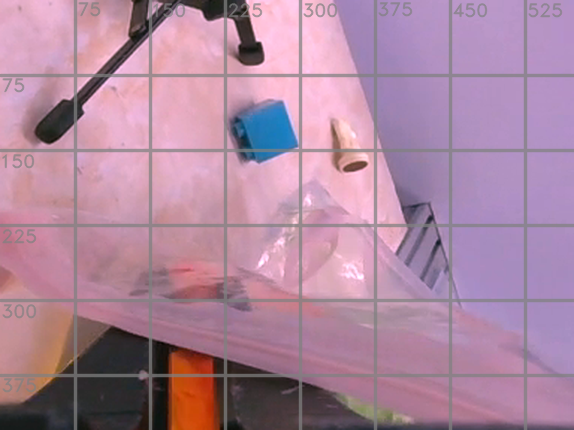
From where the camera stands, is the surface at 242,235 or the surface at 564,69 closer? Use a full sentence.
In the comparison between the surface at 242,235 and the surface at 564,69, the closer to the camera is the surface at 242,235.
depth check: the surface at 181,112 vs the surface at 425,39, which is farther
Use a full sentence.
Ranking the surface at 181,112 and the surface at 425,39 by depth, the farther comes out as the surface at 425,39.
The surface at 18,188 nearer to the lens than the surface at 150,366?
No.
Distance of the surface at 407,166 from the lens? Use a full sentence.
From where the picture was taken, the surface at 407,166 is about 69.6 centimetres away.
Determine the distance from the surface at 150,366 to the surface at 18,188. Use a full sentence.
Measured point to point, the surface at 150,366 and the surface at 18,188 are 19.9 centimetres apart.
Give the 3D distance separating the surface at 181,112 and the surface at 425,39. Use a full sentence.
The estimated distance from the surface at 425,39 to the surface at 181,112 is 33.7 centimetres.
